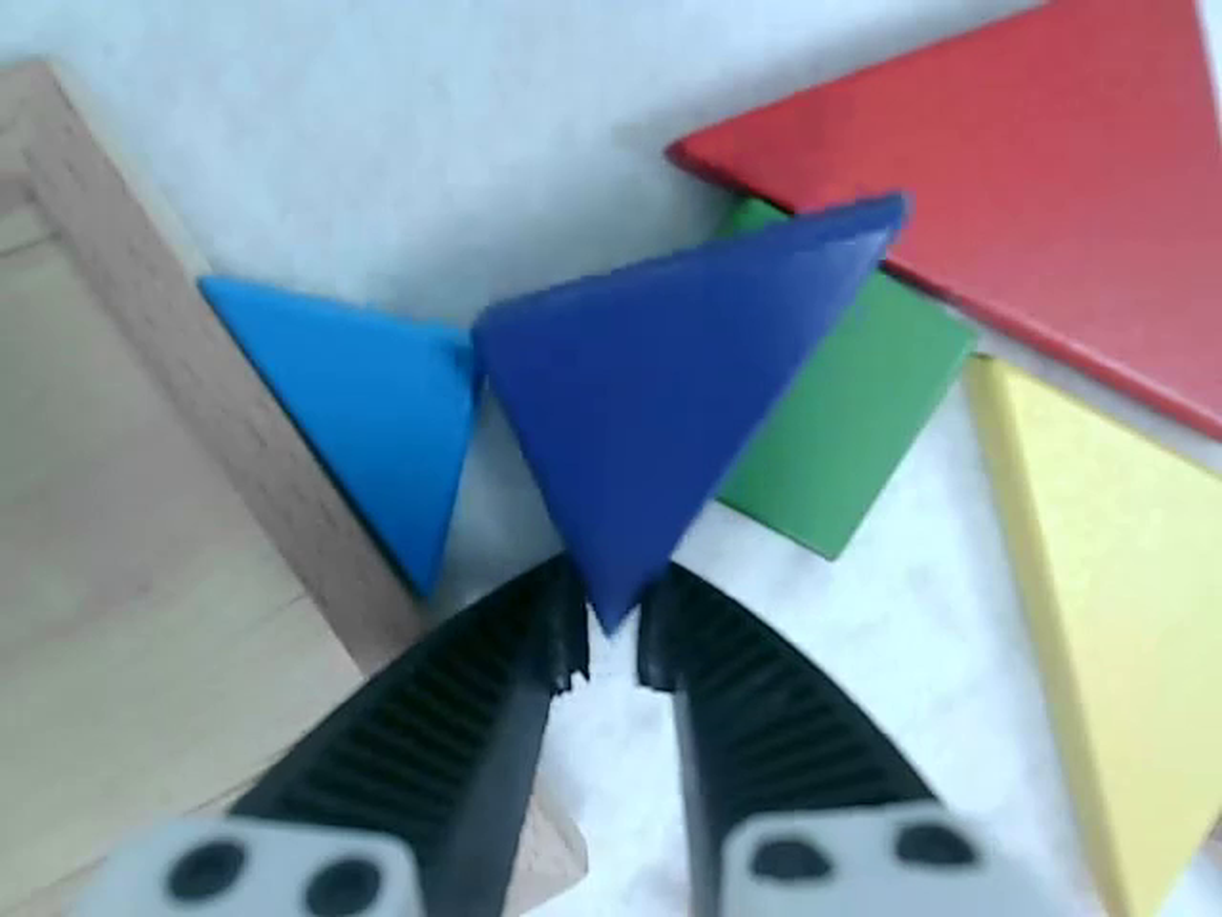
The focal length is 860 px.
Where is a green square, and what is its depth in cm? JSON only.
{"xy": [850, 409], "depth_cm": 11.1}
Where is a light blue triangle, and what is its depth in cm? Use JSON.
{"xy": [373, 402], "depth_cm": 10.8}
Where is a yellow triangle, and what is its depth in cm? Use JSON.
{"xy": [1117, 575], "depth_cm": 12.2}
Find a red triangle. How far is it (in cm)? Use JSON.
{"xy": [1032, 172], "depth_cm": 10.8}
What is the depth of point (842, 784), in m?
0.085
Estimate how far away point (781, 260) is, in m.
0.089
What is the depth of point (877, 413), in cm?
11.2
